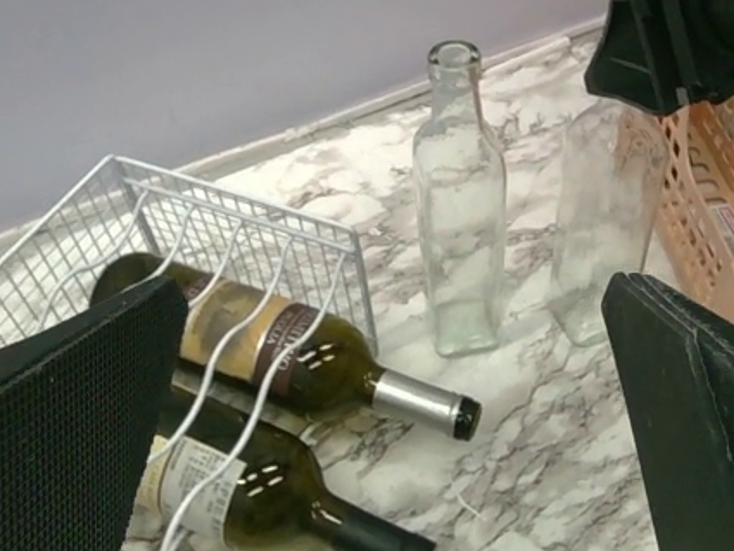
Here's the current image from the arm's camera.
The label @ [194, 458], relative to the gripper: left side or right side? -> left
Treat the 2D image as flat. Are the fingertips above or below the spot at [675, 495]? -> above
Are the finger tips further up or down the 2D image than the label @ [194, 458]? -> up
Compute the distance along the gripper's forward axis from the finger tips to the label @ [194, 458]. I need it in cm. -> approximately 8.4 cm
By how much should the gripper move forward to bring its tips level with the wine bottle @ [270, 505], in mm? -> approximately 61 mm
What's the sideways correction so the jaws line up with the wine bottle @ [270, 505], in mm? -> 87 mm to the left
